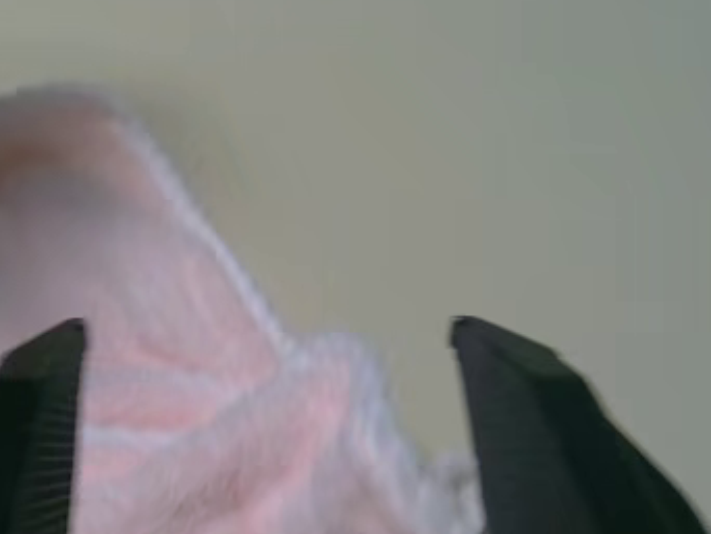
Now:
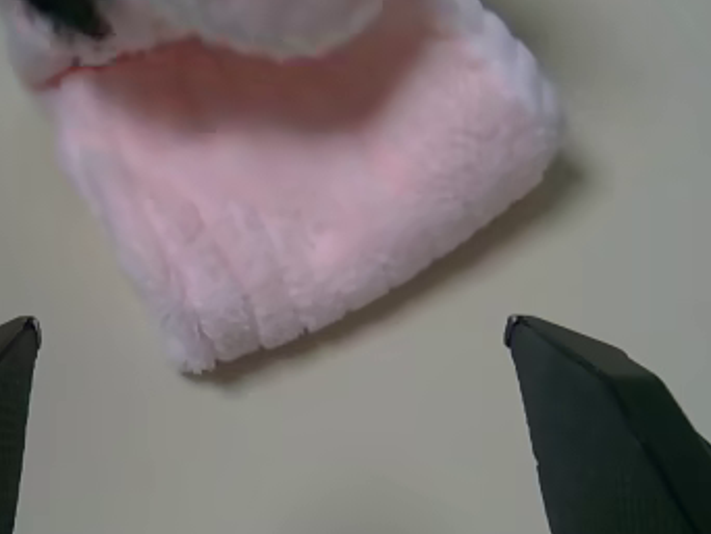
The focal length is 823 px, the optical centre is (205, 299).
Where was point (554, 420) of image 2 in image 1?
on the gripper
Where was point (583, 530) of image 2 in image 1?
on the gripper
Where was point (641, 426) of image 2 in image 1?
on the gripper
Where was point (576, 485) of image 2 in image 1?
on the gripper
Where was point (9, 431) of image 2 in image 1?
on the gripper
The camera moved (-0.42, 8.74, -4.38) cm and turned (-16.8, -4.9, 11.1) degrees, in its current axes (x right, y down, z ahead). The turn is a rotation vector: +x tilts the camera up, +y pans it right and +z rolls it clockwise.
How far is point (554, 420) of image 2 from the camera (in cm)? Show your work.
In image 1: it moves with the camera, so can't triangulate
Estimated depth ≈ 10.7 cm
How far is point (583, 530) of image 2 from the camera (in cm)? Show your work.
In image 1: it moves with the camera, so can't triangulate
Estimated depth ≈ 9.7 cm
